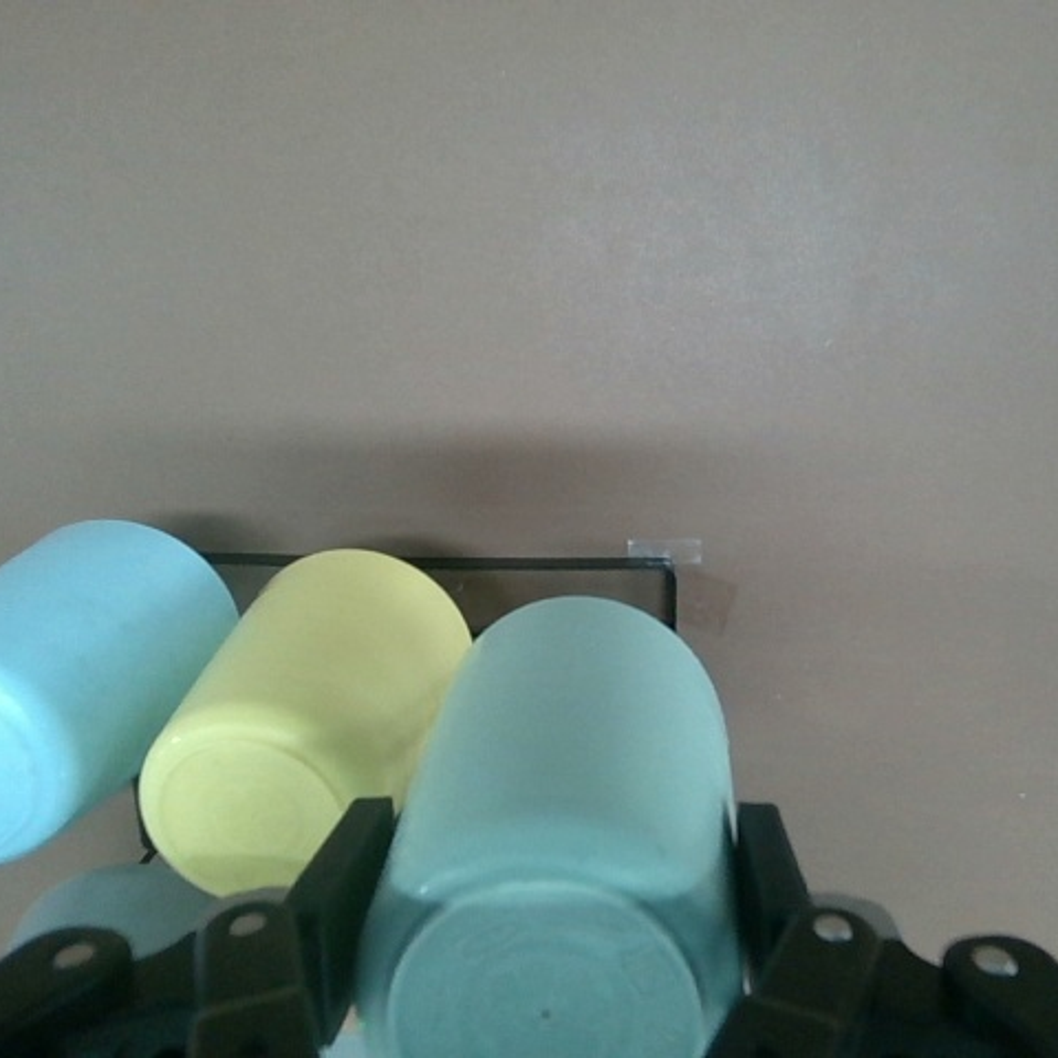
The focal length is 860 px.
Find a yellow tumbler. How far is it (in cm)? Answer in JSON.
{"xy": [309, 715], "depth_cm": 20.0}
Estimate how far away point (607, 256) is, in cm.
32.8
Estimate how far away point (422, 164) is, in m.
0.32
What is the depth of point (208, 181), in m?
0.32
